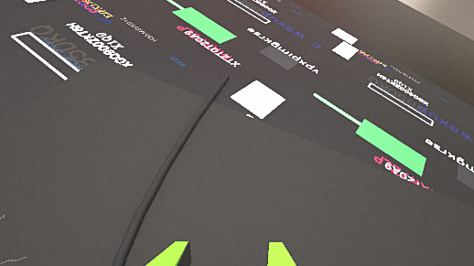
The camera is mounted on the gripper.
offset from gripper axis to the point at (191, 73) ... 63 millimeters to the left, 71 millimeters up
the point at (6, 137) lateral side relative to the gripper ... left
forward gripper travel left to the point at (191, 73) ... 169 millimeters
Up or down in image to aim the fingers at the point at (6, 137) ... up
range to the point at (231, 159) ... 231 millimeters
